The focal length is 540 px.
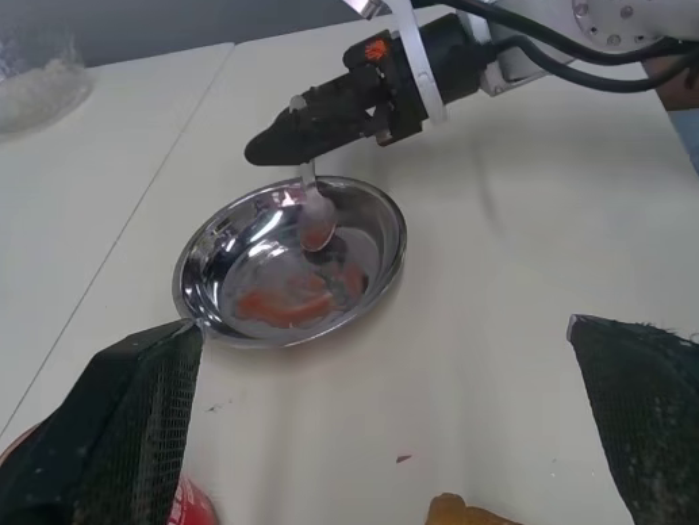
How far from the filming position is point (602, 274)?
0.920 ft

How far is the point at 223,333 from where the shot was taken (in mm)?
284

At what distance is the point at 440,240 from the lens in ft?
1.06

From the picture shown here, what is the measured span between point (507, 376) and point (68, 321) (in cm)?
27.9

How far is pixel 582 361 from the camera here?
9.5cm

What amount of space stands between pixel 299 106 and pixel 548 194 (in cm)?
16.0

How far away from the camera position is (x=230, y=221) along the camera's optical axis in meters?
0.34

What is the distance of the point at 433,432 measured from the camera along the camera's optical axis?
0.24m

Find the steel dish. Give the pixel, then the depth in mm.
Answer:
(294, 259), 331 mm

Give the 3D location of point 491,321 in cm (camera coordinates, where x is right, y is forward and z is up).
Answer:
(7.2, 27.3, -3.1)

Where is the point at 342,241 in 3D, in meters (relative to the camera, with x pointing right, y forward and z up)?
(-0.005, 0.329, 0.012)

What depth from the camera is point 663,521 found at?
71 millimetres

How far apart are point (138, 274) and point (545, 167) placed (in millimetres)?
283

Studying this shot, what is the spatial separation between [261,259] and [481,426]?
0.17 m

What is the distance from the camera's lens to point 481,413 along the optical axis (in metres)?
0.24

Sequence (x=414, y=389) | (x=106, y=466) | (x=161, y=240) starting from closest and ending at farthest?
(x=106, y=466) → (x=414, y=389) → (x=161, y=240)

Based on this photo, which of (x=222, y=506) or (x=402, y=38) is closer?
(x=222, y=506)

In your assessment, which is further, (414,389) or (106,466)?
(414,389)
